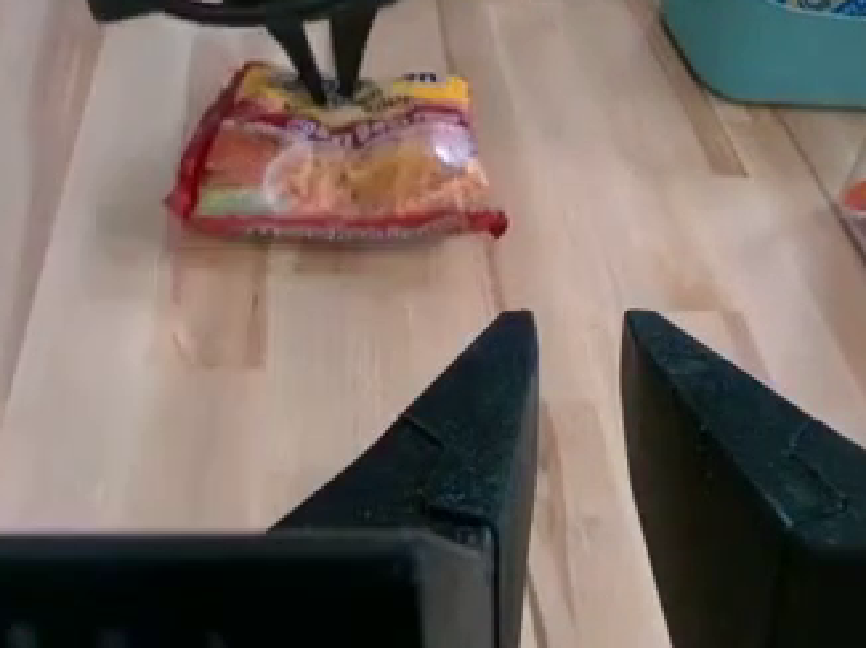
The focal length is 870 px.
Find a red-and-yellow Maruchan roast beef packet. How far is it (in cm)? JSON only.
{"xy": [338, 163], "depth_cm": 37.1}
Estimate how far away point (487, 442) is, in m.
0.07
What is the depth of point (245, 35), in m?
0.48
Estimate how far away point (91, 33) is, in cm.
45.1
